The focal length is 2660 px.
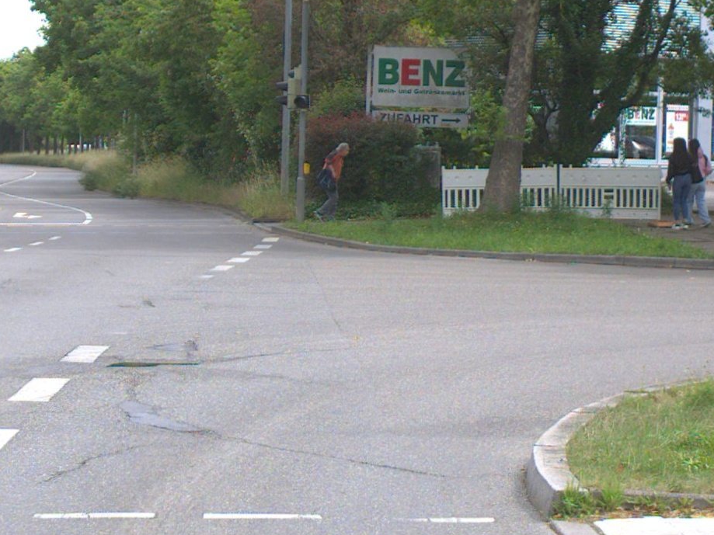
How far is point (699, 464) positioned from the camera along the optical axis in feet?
39.6

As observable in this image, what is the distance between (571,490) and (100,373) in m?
6.96

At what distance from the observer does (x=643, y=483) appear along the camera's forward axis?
37.4 ft

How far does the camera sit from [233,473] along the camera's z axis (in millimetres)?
12682

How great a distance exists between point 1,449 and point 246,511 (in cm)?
237

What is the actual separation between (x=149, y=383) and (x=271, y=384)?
0.80 metres

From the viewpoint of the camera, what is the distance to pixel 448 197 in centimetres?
5370

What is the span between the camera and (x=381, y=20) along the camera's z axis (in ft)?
195

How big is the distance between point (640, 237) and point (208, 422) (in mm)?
26349

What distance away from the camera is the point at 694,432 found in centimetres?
1305

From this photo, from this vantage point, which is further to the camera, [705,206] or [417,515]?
[705,206]

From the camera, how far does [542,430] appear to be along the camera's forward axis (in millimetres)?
14670

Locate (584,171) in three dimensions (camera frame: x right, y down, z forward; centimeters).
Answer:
(421, -176, 4933)

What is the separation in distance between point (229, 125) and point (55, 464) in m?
62.3

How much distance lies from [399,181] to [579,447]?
1621 inches

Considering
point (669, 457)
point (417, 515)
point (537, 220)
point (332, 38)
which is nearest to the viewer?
point (417, 515)

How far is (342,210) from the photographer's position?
171 ft

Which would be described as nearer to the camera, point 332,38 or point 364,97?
point 332,38

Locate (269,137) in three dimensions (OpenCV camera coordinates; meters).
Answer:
(-2.27, -3.36, 69.47)

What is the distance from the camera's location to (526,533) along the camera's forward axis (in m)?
11.0

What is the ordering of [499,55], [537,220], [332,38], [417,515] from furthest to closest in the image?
[499,55] → [332,38] → [537,220] → [417,515]

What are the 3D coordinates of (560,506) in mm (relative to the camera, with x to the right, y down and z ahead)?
(863, 1008, 11359)

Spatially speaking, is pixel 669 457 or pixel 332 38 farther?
pixel 332 38
